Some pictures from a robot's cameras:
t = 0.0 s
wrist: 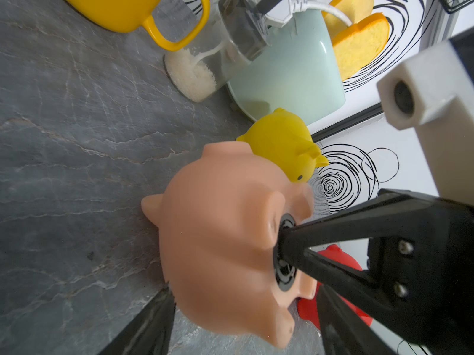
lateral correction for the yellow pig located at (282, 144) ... right
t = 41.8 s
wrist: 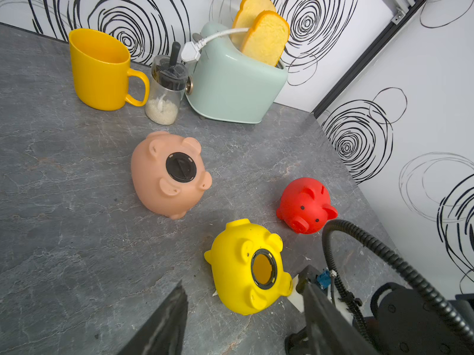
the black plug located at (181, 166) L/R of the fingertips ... left
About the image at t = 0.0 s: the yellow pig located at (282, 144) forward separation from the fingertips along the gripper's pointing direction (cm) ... 19.2
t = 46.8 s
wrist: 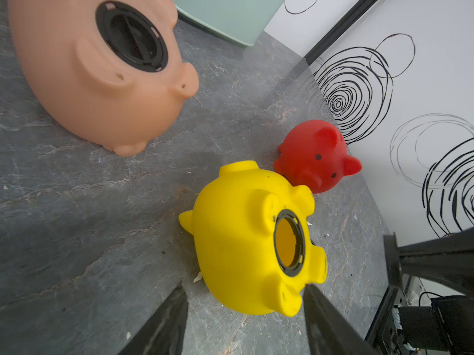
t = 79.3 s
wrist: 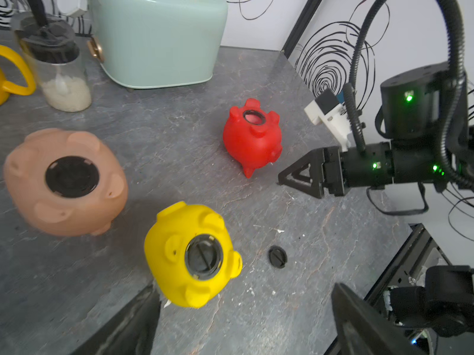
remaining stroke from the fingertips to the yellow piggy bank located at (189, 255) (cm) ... 9.7
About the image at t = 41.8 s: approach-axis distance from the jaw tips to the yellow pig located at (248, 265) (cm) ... 11.6
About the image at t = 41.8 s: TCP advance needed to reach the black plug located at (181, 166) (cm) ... 19.7
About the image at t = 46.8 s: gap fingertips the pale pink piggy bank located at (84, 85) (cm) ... 13.5
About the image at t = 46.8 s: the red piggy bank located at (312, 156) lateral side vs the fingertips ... right
